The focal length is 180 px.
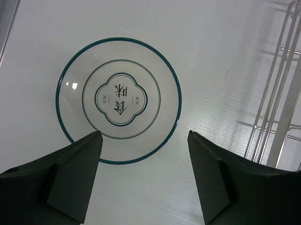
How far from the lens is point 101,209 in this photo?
0.908 feet

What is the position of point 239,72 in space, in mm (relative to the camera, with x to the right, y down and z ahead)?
(129, -59, 269)

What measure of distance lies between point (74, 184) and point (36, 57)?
0.886ft

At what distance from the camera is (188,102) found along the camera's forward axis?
0.273 metres

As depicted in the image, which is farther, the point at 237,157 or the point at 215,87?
the point at 215,87

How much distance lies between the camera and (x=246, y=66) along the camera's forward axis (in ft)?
0.881

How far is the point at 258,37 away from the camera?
0.879 feet

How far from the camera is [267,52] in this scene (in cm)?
26.7

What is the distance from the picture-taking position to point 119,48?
0.911ft

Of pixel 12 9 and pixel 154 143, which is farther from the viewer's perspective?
pixel 12 9

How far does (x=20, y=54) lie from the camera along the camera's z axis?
29.2cm

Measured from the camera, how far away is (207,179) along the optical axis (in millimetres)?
101

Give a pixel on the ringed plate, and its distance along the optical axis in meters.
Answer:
(118, 100), 0.277 meters

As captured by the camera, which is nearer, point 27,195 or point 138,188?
point 27,195

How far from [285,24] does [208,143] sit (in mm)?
267

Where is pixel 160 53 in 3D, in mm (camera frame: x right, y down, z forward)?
(12, -89, 274)

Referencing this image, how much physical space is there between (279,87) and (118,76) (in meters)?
0.235

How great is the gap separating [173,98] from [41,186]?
0.723 ft
